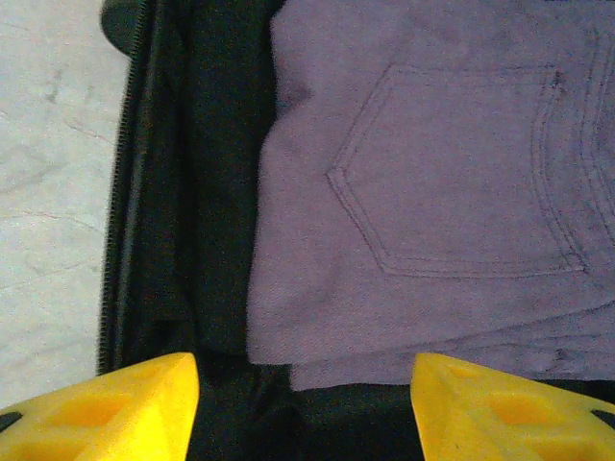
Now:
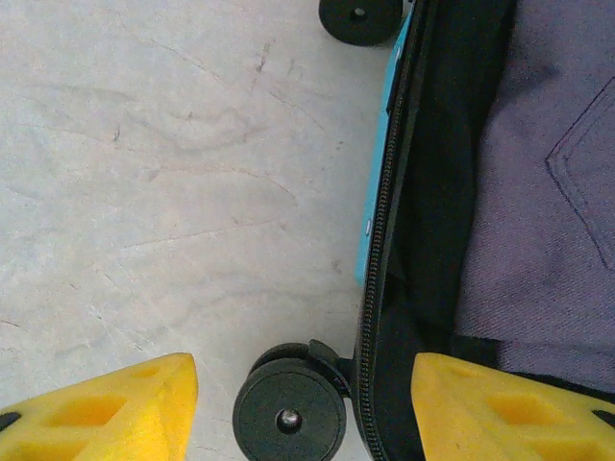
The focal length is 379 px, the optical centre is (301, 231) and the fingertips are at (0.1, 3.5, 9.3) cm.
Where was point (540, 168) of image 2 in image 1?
[320, 183]
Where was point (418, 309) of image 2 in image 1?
[205, 345]
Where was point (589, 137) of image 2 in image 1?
[363, 148]
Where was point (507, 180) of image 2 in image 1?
[287, 199]
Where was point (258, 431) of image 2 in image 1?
out of view
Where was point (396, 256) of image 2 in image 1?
[175, 288]
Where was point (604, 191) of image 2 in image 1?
[381, 199]
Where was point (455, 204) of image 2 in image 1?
[236, 230]
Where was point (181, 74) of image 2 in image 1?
out of view
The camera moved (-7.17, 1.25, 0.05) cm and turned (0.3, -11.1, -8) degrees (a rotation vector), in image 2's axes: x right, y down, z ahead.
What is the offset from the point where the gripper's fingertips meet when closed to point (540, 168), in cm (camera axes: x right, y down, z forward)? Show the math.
Match in image 1: (320, 183)
Lens distortion: small
With the camera's turn undone = (320, 183) rotated by (-0.3, 11.1, 8) degrees = (402, 192)
Parallax in x = 402 - 540 = -138 px
Pixels from centre = 402 - 301 = 101 px
Depth = (focal length · move right - pixels from centre · move ahead) / parallax = (379 · (-7.17) - 101 · 0.05) / (-138) = (-2717.43 - 5.05) / (-138) = -2722.48 / (-138) = 19.7 cm
Right of the camera ≈ 12.5 cm
Down from the camera ≈ -3.4 cm
Offset = (right, down, depth) - fingertips = (12.5, -3.4, 19.7) - (0.1, 3.5, 9.3) = (12.4, -6.9, 10.4) cm
Would closing now pinch that exact spot? no
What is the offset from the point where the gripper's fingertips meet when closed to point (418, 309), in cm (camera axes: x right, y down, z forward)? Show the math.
Match in image 1: (205, 345)
Lens distortion: small
With the camera's turn undone = (205, 345) rotated by (-0.3, 11.1, 8) degrees = (266, 334)
Parallax in x = 266 - 418 = -152 px
Pixels from centre = 266 - 301 = -35 px
Depth = (focal length · move right - pixels from centre · move ahead) / parallax = (379 · (-7.17) - (-35) · 0.05) / (-152) = (-2717.43 - (-1.75)) / (-152) = -2715.68 / (-152) = 17.9 cm
Right of the camera = (x - centre x) · depth / focal length = (418 - 301) · 17.9 / 379 = 5.5 cm
Down from the camera = (y - centre y) · depth / focal length = (309 - 231) · 17.9 / 379 = 3.7 cm
Offset = (right, down, depth) - fingertips = (5.5, 3.7, 17.9) - (0.1, 3.5, 9.3) = (5.4, 0.2, 8.6) cm
Would closing now pinch that exact spot? no
